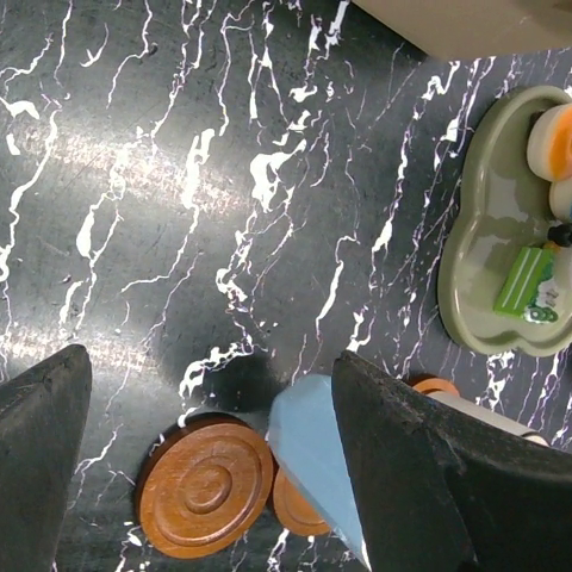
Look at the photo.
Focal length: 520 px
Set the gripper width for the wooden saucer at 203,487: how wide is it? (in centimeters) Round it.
11 centimeters
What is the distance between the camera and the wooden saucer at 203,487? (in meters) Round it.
0.38 meters
